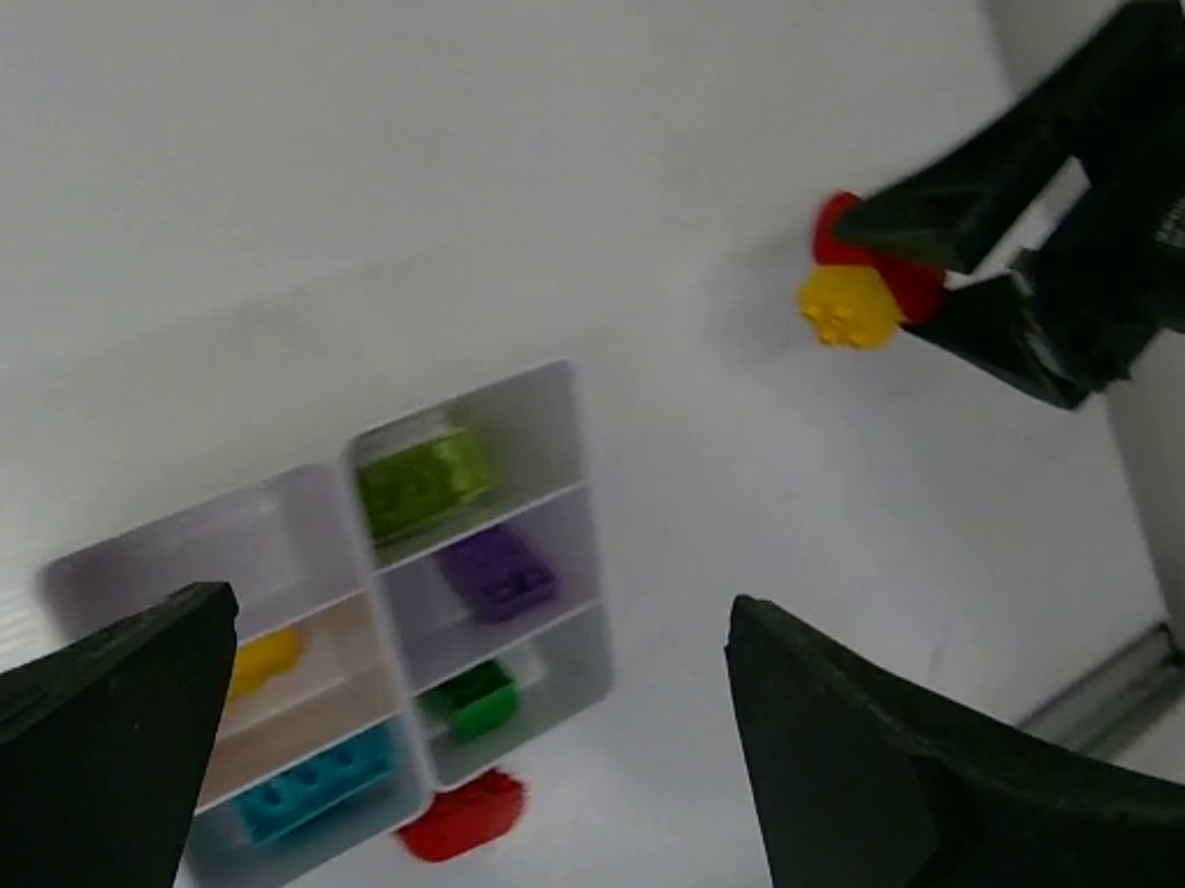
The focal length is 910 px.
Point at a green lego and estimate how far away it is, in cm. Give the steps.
Position in the image: (474, 703)
Edges: (443, 720), (512, 682)
Apparent size = sqrt((512 - 443)^2 + (720 - 682)^2) = 79 px
True size ≈ 3.5 cm
Depth = focal length * true size / apparent size = 910 * 3.5 / 79 = 40.3 cm
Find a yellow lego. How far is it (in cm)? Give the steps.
Position in the image: (849, 304)
Edges: (801, 306), (898, 306)
Apparent size = 898 - 801 = 97 px
True size ≈ 4.1 cm
Depth = focal length * true size / apparent size = 910 * 4.1 / 97 = 38.5 cm
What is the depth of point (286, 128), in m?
0.43
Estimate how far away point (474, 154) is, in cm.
46.9
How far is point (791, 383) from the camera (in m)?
0.54
